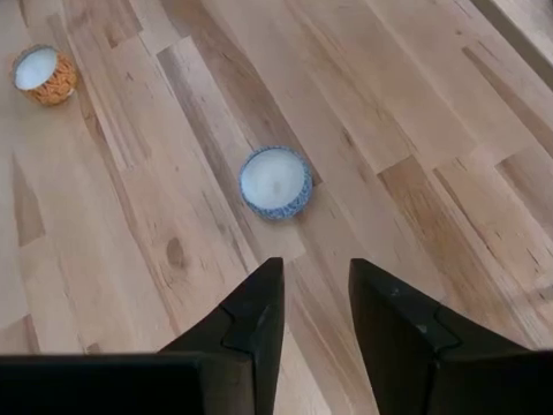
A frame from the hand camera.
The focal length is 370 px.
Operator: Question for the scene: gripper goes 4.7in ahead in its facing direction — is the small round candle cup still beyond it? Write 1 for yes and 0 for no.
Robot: 1
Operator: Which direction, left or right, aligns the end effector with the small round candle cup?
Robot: Left.
